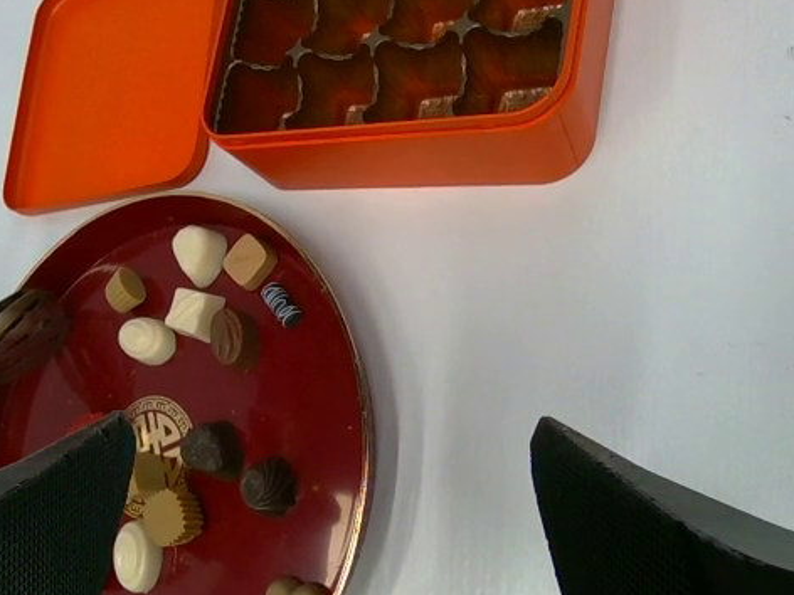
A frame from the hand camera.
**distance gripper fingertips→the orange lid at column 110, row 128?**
0.387 m

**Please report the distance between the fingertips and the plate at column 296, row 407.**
0.187 m

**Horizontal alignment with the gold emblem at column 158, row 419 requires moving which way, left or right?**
left

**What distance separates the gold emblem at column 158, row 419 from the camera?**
0.378 m

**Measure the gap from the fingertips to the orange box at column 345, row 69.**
0.233 m

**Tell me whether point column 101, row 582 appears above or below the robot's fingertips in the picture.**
below

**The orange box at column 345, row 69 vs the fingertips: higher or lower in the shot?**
higher

